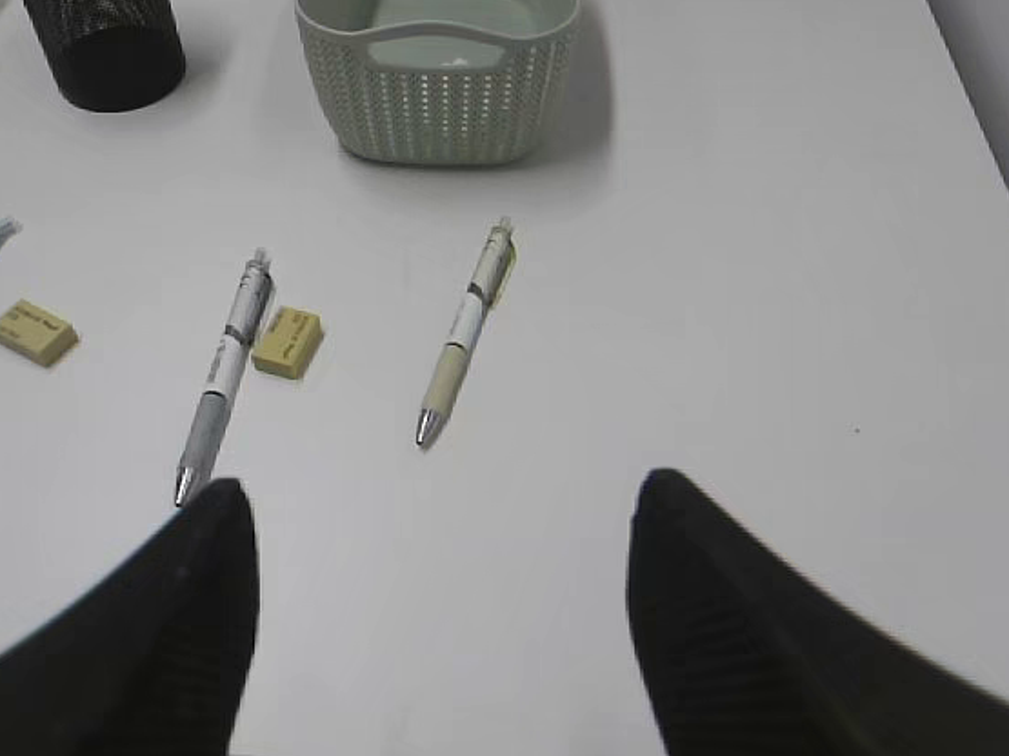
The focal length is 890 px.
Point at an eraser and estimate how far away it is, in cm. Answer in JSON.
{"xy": [26, 329], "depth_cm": 41.5}
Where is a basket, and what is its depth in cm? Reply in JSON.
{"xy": [439, 55], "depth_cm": 46.4}
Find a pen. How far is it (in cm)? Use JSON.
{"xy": [499, 255], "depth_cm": 44.9}
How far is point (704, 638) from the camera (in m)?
0.094
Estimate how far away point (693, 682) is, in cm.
9.8
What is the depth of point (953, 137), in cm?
51.7
